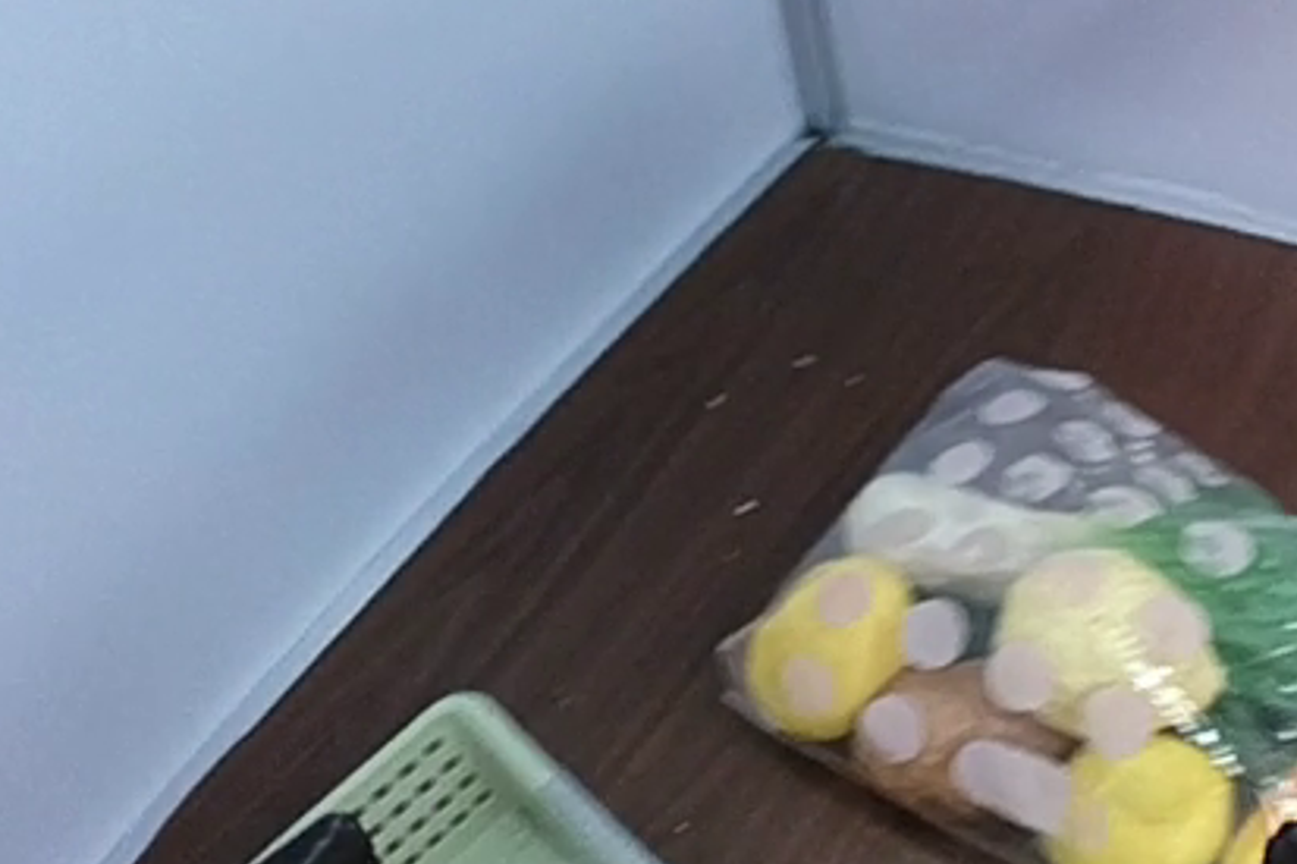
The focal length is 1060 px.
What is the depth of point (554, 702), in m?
0.486
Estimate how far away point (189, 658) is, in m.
0.491
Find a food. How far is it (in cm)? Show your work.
Position in the image: (827, 642)
Endpoints: (766, 720), (894, 569)
Size in pixels = √((894 − 766)² + (720 − 569)²) = 198 px
Real size ≈ 8.2 cm
Distance from the camera = focal length × real size ÷ size in pixels = 1060 × 8.2 ÷ 198 = 43.9 cm
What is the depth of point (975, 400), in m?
0.495
